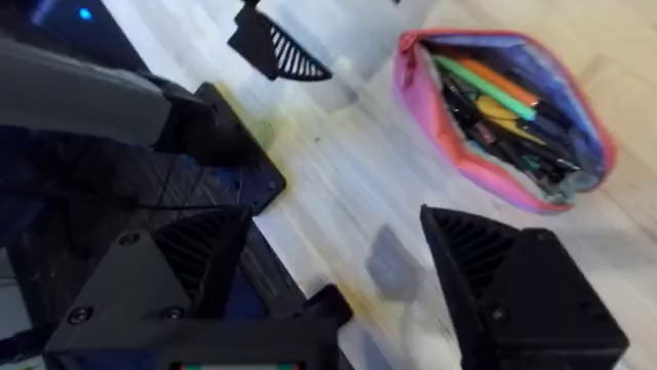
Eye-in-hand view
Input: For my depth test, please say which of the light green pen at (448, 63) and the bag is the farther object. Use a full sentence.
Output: Of the light green pen at (448, 63) and the bag, the one sitting further away is the light green pen.
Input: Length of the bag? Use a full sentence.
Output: The real-world length of the bag comes to approximately 0.186 metres.
